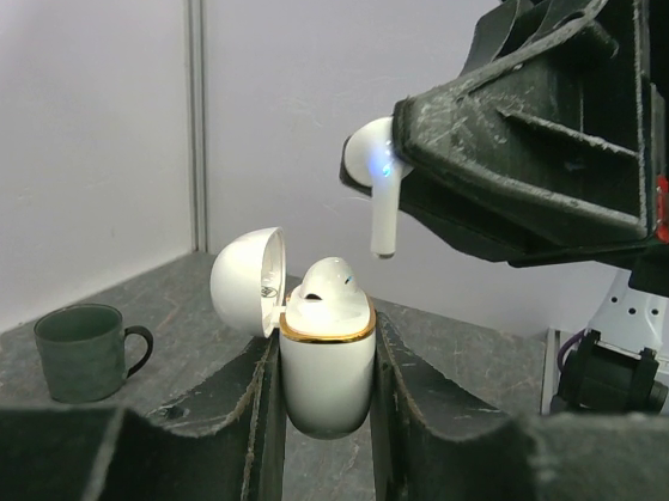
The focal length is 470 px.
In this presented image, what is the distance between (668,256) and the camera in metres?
0.216

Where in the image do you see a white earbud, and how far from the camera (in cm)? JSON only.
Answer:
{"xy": [378, 175], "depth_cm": 10.4}

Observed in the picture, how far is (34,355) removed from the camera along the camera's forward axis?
60.8cm

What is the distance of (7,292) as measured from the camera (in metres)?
0.684

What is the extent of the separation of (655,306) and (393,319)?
0.409 metres

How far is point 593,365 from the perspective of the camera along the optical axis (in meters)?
0.441

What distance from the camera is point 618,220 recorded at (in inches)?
4.84

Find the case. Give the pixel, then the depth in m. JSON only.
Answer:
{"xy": [328, 362], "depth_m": 0.107}

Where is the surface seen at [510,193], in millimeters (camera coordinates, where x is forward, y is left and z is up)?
(112, -42, 14)

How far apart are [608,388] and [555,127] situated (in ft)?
1.321

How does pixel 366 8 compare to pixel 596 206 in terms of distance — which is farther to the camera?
pixel 366 8

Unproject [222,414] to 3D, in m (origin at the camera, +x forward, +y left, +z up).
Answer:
(0.075, 0.018, -0.027)

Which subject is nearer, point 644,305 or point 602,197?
point 602,197

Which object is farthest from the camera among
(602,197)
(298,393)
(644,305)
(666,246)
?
(644,305)

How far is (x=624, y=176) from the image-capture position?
0.133 metres

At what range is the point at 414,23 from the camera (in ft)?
2.433

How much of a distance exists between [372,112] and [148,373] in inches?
21.23

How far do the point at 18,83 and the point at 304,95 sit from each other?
434mm

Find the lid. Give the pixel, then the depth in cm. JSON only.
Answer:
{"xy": [248, 282], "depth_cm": 11.7}

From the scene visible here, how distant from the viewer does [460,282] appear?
819 mm
